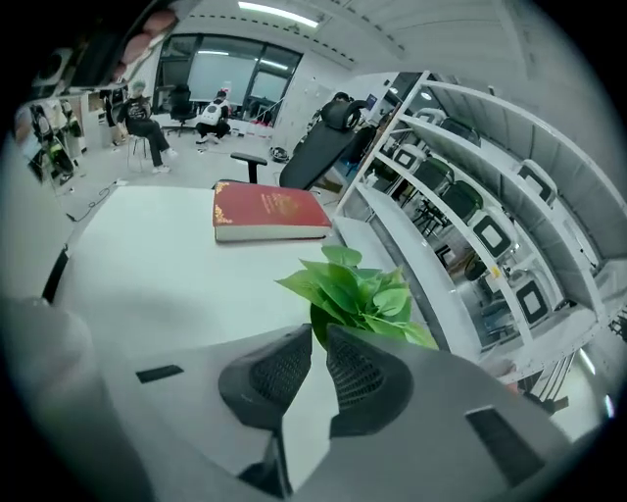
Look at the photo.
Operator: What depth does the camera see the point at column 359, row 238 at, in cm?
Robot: 171.4 centimeters
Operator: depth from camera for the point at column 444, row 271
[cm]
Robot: 110.5 centimeters
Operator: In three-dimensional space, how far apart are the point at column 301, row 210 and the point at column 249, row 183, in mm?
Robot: 160 millimeters
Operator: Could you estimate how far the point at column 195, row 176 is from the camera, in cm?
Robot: 156.4 centimeters
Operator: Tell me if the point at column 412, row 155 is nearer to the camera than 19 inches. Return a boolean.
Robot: False
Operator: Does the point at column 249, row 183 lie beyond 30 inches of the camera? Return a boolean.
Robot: False
